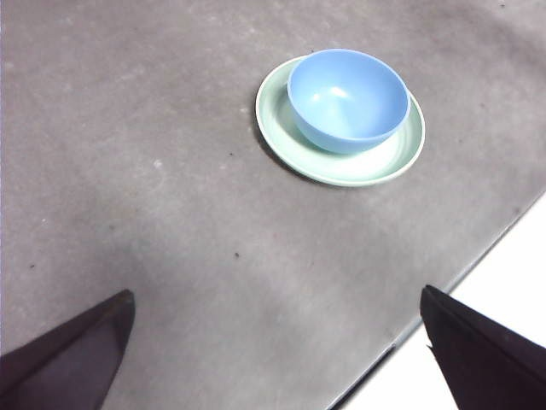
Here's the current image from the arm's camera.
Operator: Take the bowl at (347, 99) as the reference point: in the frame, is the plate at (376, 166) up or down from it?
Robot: down
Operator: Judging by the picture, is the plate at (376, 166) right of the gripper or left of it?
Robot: right
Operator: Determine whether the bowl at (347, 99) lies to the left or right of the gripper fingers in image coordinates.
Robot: right
